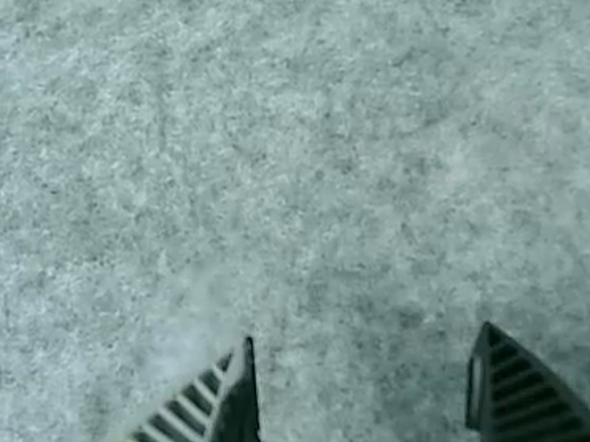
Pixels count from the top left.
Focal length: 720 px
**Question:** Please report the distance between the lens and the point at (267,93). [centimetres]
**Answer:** 15.5 cm.

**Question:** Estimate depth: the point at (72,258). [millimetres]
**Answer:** 176 mm.

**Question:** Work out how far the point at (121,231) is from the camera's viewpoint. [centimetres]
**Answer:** 17.1 cm.

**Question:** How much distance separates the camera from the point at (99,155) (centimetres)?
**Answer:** 18.0 cm.

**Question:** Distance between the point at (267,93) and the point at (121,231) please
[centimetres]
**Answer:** 4.8 cm.

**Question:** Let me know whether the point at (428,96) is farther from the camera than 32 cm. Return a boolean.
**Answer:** False

